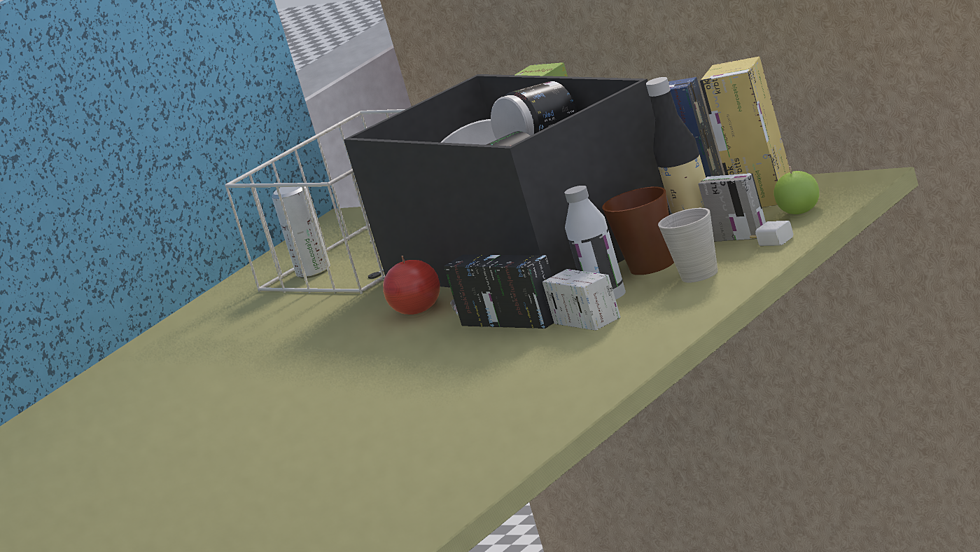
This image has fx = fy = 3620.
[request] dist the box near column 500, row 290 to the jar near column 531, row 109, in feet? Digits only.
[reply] 1.1
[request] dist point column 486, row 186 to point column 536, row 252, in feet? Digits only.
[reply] 0.4
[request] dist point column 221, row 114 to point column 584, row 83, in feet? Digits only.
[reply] 2.2
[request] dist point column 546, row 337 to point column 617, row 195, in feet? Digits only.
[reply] 1.0
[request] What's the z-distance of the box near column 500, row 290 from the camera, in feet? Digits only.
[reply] 15.9
